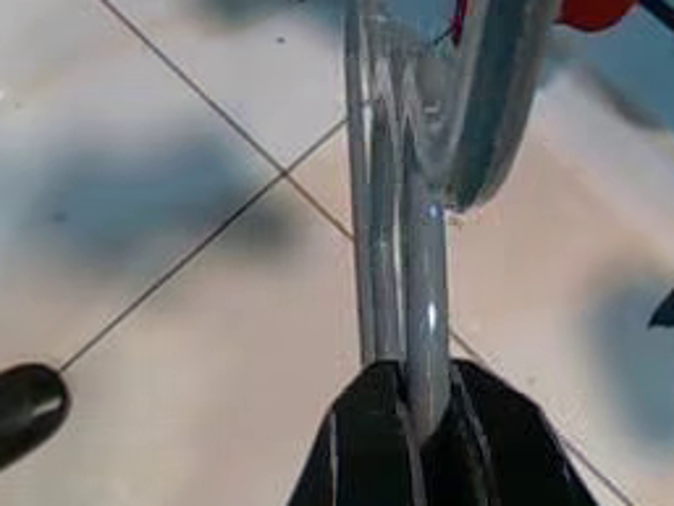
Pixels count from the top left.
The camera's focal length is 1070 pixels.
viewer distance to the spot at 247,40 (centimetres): 88.4
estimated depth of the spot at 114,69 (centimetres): 87.1
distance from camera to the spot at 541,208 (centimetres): 87.0
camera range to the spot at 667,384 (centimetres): 83.0
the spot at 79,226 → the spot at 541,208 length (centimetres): 36.8
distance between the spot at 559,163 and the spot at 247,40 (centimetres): 27.8
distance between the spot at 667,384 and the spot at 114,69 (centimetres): 50.9
